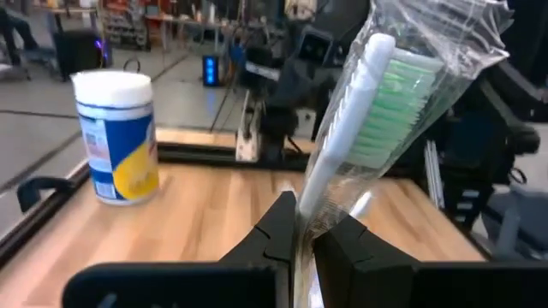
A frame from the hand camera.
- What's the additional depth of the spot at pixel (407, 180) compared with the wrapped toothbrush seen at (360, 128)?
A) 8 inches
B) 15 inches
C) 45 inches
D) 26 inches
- D
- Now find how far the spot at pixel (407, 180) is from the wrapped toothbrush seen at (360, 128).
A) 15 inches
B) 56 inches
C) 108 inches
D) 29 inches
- D
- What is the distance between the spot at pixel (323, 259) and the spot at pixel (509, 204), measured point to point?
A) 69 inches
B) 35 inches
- A
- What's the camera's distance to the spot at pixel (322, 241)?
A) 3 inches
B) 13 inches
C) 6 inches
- A
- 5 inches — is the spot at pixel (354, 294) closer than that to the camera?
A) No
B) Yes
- B
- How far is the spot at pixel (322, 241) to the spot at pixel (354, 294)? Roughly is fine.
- 1 inch
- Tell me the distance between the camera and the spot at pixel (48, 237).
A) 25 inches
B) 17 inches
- B
